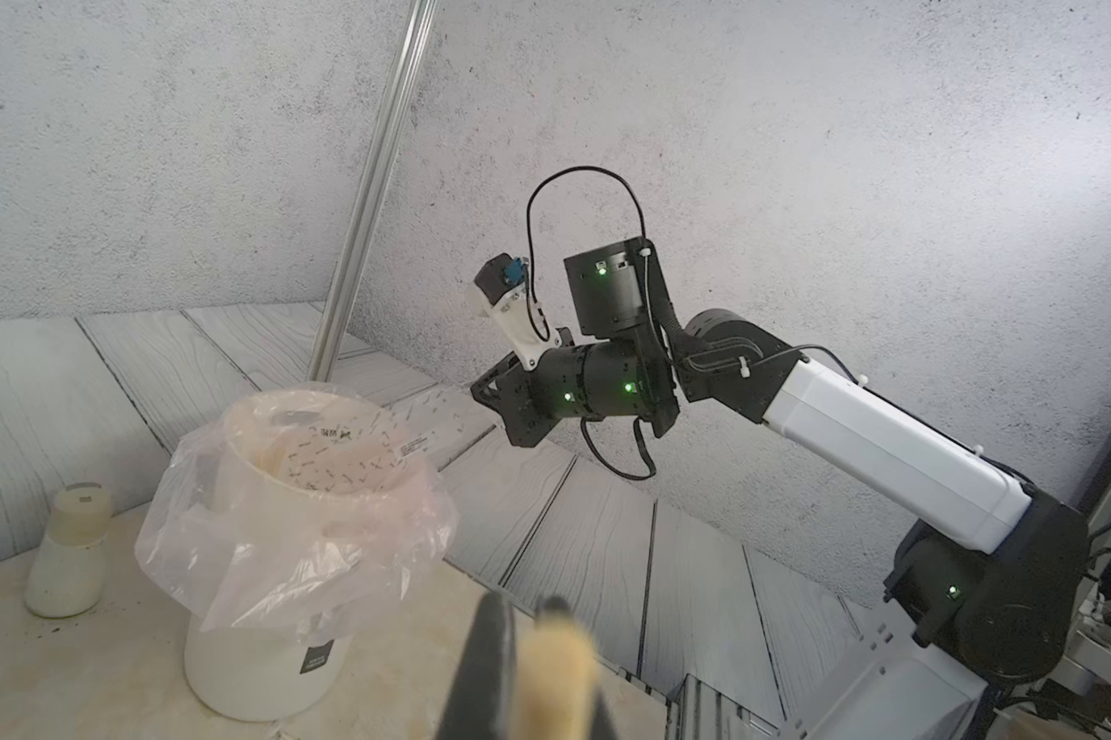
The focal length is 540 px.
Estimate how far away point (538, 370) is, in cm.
43.8
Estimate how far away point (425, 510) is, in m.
0.50
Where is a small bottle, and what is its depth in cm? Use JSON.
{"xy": [65, 579], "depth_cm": 51.9}
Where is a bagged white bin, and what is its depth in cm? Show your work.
Position in the image: (303, 512)
Edges: (177, 447), (373, 616)
Size in pixels = sqrt((373 - 177)**2 + (616 - 447)**2) = 259 px
Physical size ~ 21.1 cm
Depth = focal length * physical size / size in pixels = 540 * 21.1 / 259 = 44.0 cm
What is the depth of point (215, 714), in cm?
49.6
